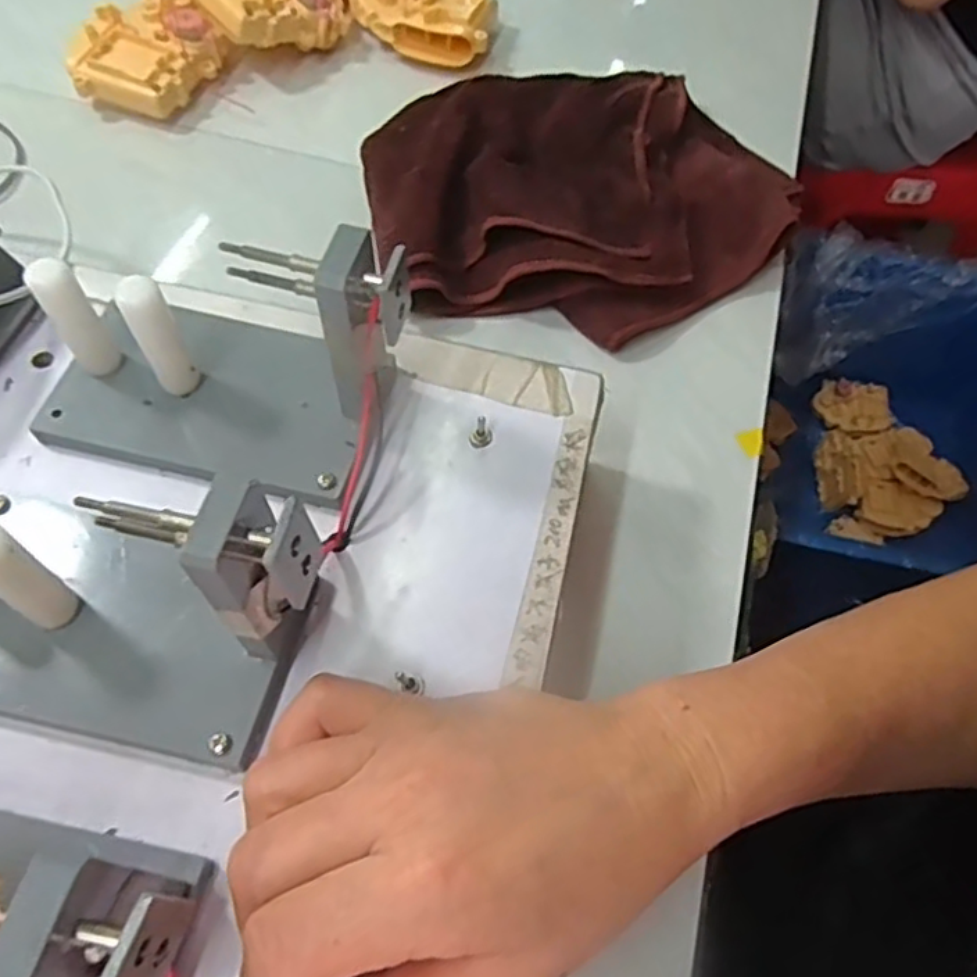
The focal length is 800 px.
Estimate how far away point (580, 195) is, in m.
0.436
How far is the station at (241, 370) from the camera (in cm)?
28.0
